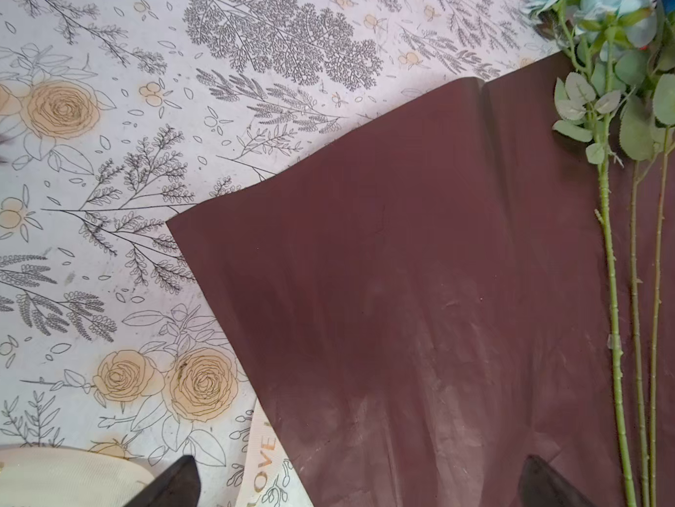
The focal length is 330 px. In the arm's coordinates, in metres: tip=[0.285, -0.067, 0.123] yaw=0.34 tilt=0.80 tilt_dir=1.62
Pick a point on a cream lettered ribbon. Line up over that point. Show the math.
Cream lettered ribbon: pixel (261, 465)
Where the gripper would land: (305, 431)
Offset right in the picture ≈ -0.024 m
Offset up in the picture ≈ -0.016 m
Picture right, in the arm's axes = (cos(yaw), sin(yaw)) = (cos(0.34), sin(0.34)) = (0.943, 0.333)
Picture up, in the arm's axes = (-sin(yaw), cos(yaw)) = (-0.333, 0.943)
Move = offset right × picture right + offset up × picture up = -0.024 × (0.943, 0.333) + (-0.016) × (-0.333, 0.943) = (-0.017, -0.023) m
Target = tip + move = (0.285, -0.067) + (-0.017, -0.023) = (0.268, -0.090) m
Length of the move = √((-0.017)² + (-0.023)²) = 0.029 m
Lined up before moving (within 0.02 m)? 0.029 ≥ 0.02, so no
